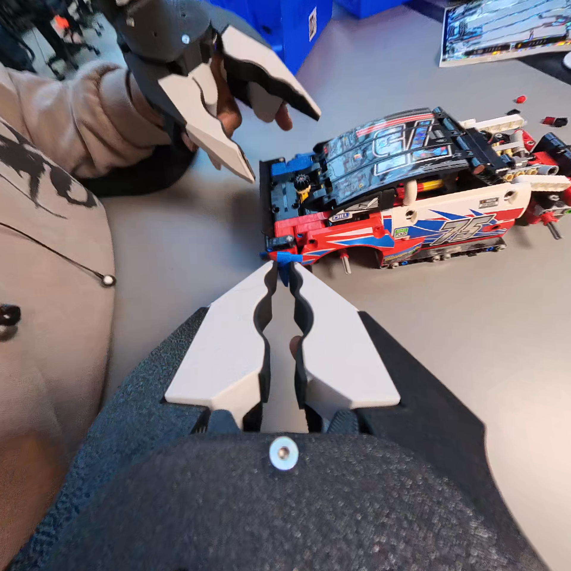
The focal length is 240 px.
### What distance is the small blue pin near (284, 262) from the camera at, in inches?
5.7

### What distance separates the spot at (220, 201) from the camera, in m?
0.290

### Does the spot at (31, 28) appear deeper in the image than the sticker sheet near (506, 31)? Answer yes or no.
Yes.

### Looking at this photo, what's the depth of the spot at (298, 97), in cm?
20.4

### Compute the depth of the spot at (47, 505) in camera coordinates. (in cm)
15.8

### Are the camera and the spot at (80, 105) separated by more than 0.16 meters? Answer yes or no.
Yes.

